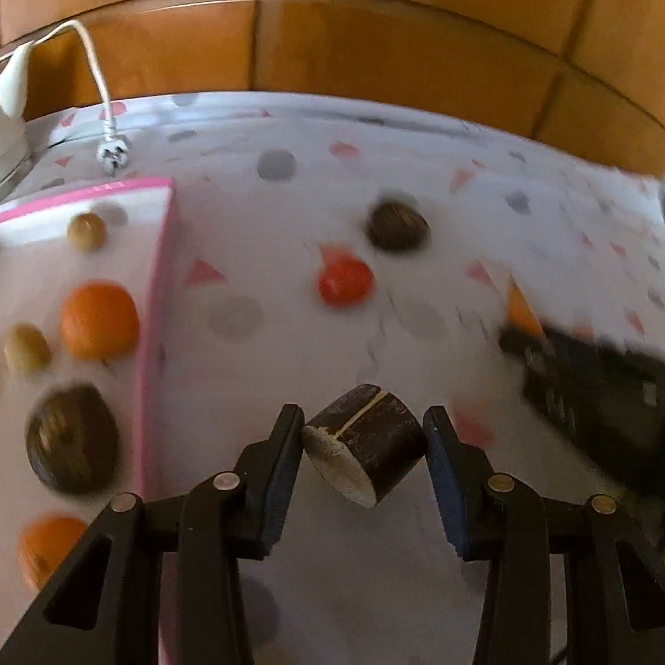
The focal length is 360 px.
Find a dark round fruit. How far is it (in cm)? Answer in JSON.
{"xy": [395, 229], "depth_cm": 22.6}
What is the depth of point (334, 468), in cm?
10.1
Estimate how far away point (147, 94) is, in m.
0.30
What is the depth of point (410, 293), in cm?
21.7
